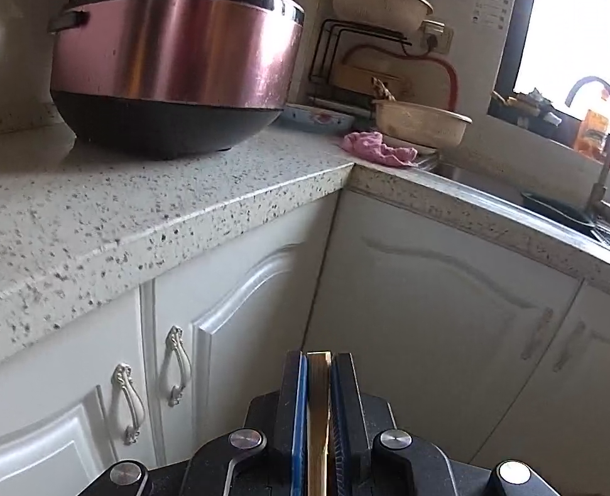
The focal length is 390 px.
<question>What is the distance between the camera and the point at (240, 112) in cm? Don't use digits.</question>
<answer>Forty centimetres.</answer>
<question>quick check: the point at (127, 255) or the point at (328, 342) closer to cam?</question>
<answer>The point at (127, 255).</answer>
<question>I'd like the distance from the camera to the point at (320, 10). In cm, please. Don't use digits.</question>
<answer>Ninety-two centimetres.</answer>
<question>Is the point at (428, 115) at a shallower depth than the point at (583, 345)? Answer yes or no.</question>
<answer>No.</answer>
<question>Range to the point at (2, 172) in cm? Don't use digits.</question>
<answer>Thirty-one centimetres.</answer>
<question>Judging from the image, how far is the point at (2, 172) from the point at (240, 112) in cm? Don't use digits.</question>
<answer>Twenty-seven centimetres.</answer>
